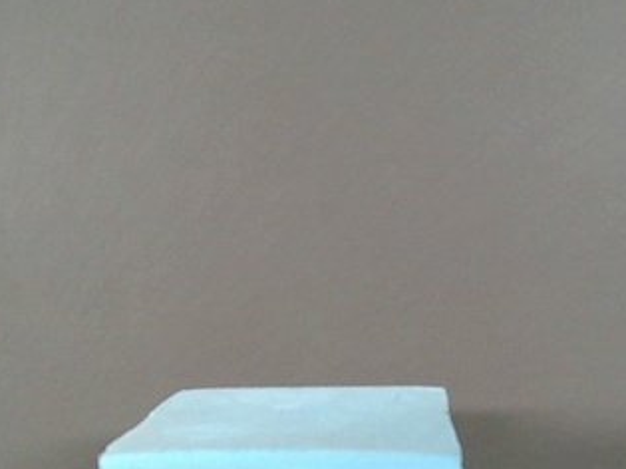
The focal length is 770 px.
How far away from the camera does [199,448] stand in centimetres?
12.0

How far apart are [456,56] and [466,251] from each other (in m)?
0.07

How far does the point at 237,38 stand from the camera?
0.869 feet

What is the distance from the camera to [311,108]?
10.34 inches

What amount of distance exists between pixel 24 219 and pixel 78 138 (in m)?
0.03

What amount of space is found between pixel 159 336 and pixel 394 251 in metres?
0.08

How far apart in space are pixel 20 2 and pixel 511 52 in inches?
6.49

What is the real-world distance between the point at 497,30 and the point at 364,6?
4.5cm

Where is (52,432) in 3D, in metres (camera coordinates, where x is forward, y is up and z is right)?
(0.255, -0.066, -0.087)

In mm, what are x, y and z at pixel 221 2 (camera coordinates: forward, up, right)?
(266, 77, -30)

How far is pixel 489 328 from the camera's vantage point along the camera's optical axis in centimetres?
25.6

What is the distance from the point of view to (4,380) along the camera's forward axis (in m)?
0.26

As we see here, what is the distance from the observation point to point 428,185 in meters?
0.26

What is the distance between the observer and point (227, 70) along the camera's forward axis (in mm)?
264

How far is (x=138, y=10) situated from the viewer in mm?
266

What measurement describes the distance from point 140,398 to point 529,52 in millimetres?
175

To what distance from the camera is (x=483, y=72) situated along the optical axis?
263mm

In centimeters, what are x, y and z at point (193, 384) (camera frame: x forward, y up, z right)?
(25.5, -5.0, -4.0)
